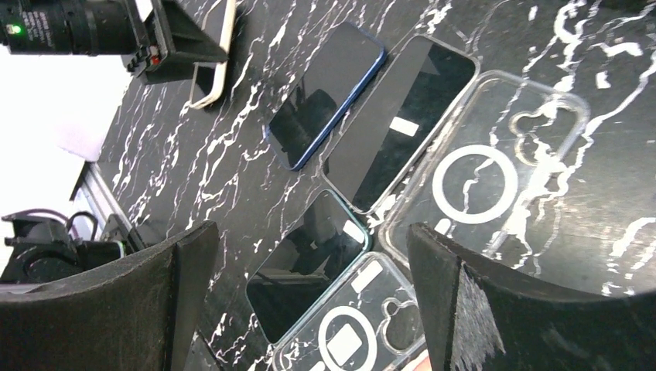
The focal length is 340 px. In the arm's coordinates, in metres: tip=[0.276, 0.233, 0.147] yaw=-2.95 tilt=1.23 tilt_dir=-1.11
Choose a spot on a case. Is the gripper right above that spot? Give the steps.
Case: pixel (509, 134)
Spot straight below the gripper: (421, 248)
Offset right in the picture ≈ 0.070 m
Offset up in the picture ≈ 0.073 m
Picture right, in the arm's axes = (cos(yaw), sin(yaw)) = (cos(-2.95), sin(-2.95)) = (-0.982, -0.190)
Picture up, in the arm's axes = (-sin(yaw), cos(yaw)) = (0.190, -0.982)
Move = offset right × picture right + offset up × picture up = 0.070 × (-0.982, -0.190) + 0.073 × (0.190, -0.982) = (-0.055, -0.085) m
Goal = tip + move = (0.276, 0.233) + (-0.055, -0.085) = (0.221, 0.148) m
Length of the move = √((-0.055)² + (-0.085)²) = 0.101 m
Lined up (within 0.02 m)? 0.101 ≥ 0.02, so no
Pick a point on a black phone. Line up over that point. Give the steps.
Black phone: pixel (326, 241)
Spot straight below the gripper: (421, 248)
Offset right in the picture ≈ -0.085 m
Offset up in the picture ≈ 0.012 m
Picture right, in the arm's axes = (cos(yaw), sin(yaw)) = (cos(-2.95), sin(-2.95)) = (-0.982, -0.190)
Picture up, in the arm's axes = (-sin(yaw), cos(yaw)) = (0.190, -0.982)
Move = offset right × picture right + offset up × picture up = -0.085 × (-0.982, -0.190) + 0.012 × (0.190, -0.982) = (0.086, 0.004) m
Goal = tip + move = (0.276, 0.233) + (0.086, 0.004) = (0.362, 0.237) m
Length of the move = √(0.086² + 0.004²) = 0.086 m
Lined up before moving (within 0.02 m)? 0.086 ≥ 0.02, so no
